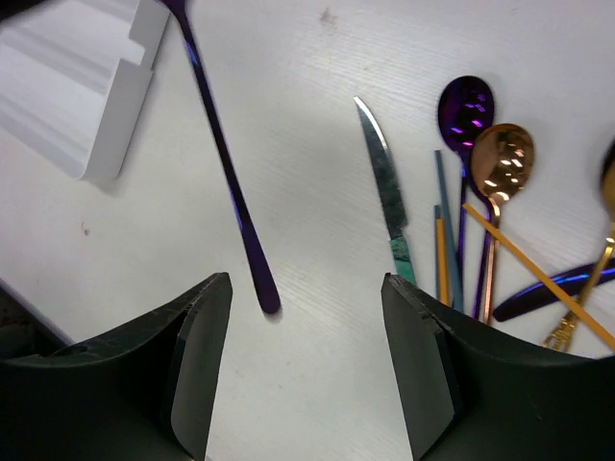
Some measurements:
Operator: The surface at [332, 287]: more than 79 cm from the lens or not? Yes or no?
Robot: no
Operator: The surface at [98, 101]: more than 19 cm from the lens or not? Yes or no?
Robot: yes
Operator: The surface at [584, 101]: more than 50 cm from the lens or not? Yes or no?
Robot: no
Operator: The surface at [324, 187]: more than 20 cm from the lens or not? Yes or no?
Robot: yes
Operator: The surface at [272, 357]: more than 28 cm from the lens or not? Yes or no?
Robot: yes
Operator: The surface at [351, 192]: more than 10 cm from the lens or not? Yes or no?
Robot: yes
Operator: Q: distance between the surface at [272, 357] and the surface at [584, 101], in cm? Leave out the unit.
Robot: 31.6
